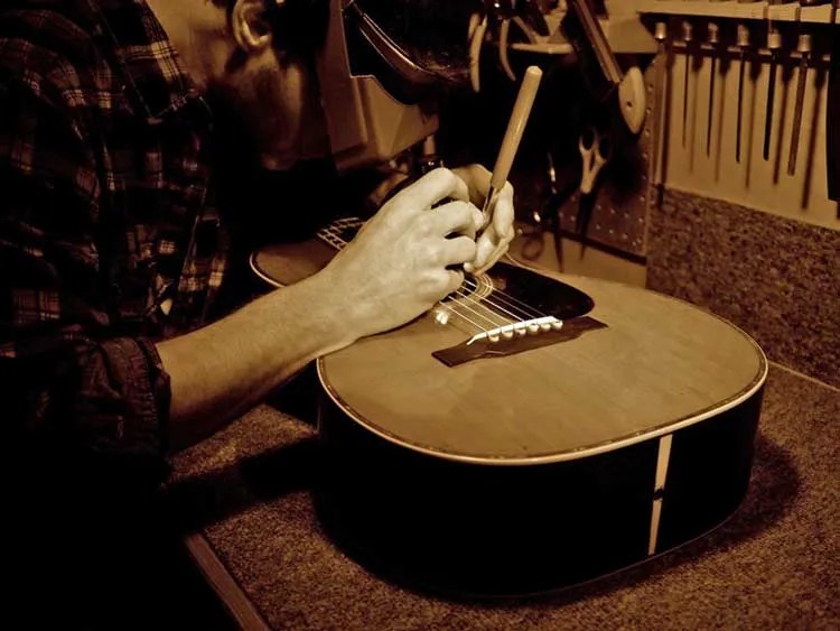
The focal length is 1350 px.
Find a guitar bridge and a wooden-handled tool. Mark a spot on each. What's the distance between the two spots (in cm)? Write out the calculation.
Guitar bridge: at (516, 339), depth ≈ 120.3 cm
Wooden-handled tool: at (513, 135), depth ≈ 130.1 cm
Difference across the image ≈ 19.5 cm
Depth difference = 130.1 - 120.3 = 9.8 cm
Straight-line distance = √(difference across the image² + depth difference²) = √(19.5² + 9.8²) = 21.8 cm
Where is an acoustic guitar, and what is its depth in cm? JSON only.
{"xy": [529, 426], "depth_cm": 104.7}
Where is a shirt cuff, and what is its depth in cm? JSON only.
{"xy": [127, 406], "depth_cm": 105.7}
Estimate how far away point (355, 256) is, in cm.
123.1
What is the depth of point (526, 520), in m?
1.01
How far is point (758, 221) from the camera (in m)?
1.40
